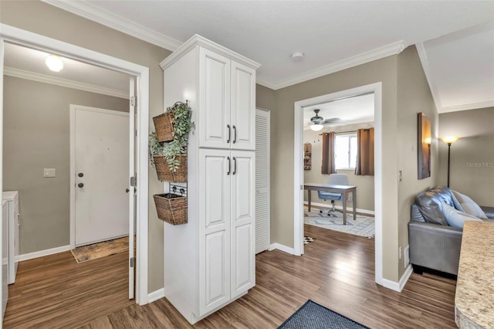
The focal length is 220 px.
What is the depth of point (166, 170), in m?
1.85
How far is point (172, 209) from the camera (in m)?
1.82
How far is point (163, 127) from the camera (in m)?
1.85
